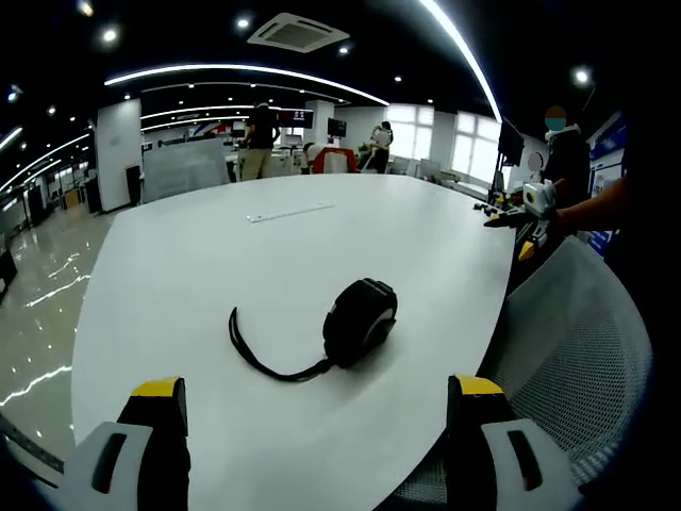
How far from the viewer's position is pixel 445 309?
1.055 feet

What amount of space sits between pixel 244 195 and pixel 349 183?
0.545 m

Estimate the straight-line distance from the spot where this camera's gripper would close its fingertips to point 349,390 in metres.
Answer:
0.115

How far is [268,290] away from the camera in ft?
1.106

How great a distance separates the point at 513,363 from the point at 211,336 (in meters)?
0.416

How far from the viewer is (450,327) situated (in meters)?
0.289

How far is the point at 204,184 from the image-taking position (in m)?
1.029

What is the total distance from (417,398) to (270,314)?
0.212 metres

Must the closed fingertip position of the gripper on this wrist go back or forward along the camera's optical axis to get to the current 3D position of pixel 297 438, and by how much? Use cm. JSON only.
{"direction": "forward", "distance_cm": 4.5}

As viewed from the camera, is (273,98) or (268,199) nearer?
(268,199)

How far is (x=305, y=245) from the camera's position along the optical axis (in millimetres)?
472

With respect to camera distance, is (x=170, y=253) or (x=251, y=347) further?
(x=170, y=253)

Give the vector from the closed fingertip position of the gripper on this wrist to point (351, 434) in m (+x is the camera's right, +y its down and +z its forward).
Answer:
(0.017, 0.092, 0.051)

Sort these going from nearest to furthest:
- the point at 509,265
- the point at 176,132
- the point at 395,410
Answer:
the point at 395,410 → the point at 509,265 → the point at 176,132

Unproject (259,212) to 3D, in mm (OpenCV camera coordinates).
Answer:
(-209, -173, 635)

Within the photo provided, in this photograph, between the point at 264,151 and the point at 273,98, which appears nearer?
the point at 264,151

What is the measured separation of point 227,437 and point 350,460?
113 mm

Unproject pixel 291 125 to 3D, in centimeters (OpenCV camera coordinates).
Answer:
(-114.1, -434.3, 567.7)

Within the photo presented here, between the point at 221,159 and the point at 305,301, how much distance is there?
1149 millimetres

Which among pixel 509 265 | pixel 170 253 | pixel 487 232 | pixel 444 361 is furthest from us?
pixel 487 232

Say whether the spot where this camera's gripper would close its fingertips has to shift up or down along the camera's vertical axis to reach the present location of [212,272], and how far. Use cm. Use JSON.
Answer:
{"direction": "up", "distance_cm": 5.6}

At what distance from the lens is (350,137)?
6.495 m

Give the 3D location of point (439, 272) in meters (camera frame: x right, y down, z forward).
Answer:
(0.224, 0.003, 0.419)

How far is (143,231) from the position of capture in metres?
0.508

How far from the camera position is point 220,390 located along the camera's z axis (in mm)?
191

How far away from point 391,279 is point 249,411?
303 millimetres

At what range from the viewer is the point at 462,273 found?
420 millimetres
